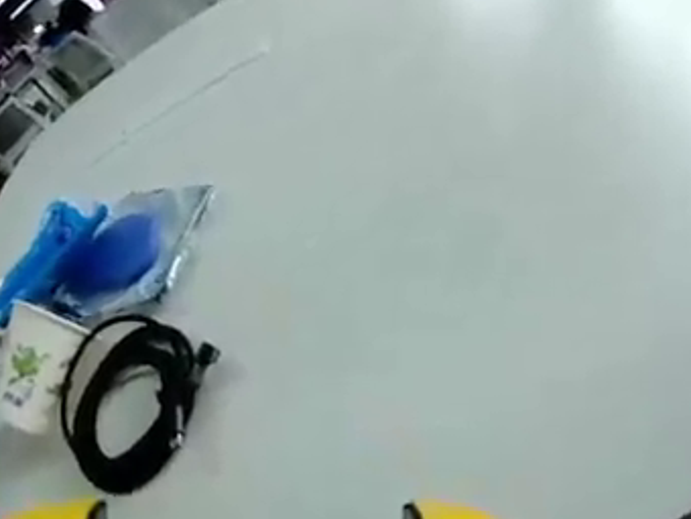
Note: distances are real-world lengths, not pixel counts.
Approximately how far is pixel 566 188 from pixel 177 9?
1.672m

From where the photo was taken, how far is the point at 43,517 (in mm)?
67

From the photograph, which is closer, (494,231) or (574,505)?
(574,505)

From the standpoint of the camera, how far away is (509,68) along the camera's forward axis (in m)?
0.296

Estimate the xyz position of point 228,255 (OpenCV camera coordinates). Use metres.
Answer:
(-0.078, -0.003, 0.278)

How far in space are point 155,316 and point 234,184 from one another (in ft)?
0.407

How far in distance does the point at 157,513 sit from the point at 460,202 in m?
0.234

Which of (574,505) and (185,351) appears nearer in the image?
(574,505)

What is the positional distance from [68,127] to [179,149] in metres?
0.641

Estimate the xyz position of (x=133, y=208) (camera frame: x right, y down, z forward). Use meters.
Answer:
(-0.189, -0.051, 0.351)

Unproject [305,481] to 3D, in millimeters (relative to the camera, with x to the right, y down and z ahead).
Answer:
(-14, 95, 166)

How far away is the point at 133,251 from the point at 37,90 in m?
3.784

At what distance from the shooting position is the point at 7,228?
1.927 ft

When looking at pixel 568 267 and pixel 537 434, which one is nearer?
pixel 537 434

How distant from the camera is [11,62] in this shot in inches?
98.68

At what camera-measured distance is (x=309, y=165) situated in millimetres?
304

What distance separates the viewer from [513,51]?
0.309 metres

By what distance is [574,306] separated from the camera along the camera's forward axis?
0.173m

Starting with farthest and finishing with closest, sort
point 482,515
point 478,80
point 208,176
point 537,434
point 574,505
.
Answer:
point 208,176
point 478,80
point 537,434
point 574,505
point 482,515

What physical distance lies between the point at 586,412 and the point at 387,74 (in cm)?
30.4

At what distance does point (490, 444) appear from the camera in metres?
0.151

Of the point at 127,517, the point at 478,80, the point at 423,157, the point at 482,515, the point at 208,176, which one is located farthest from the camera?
the point at 208,176

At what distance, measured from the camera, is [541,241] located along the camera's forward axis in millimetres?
199
